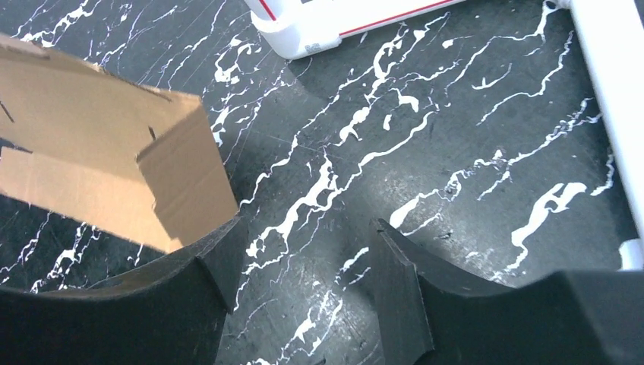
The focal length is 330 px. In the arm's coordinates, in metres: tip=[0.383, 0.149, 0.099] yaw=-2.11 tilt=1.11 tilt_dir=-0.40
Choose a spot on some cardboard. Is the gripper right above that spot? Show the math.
Cardboard: pixel (115, 163)
Where the gripper would land: (341, 235)
Gap right in the image ≈ -0.182 m
Gap up in the image ≈ 0.060 m
Image right, in the arm's axes = (cos(yaw), sin(yaw)) = (cos(-2.11), sin(-2.11)) = (-0.513, -0.858)
Image up, in the arm's axes = (-sin(yaw), cos(yaw)) = (0.858, -0.513)
Move = gap right × image right + gap up × image up = -0.182 × (-0.513, -0.858) + 0.060 × (0.858, -0.513) = (0.145, 0.125) m
New position = tip + move = (0.383, 0.149) + (0.145, 0.125) = (0.528, 0.274) m
Length of the move = √(0.145² + 0.125²) = 0.191 m
Lined up (within 0.02 m)? 0.191 ≥ 0.02, so no
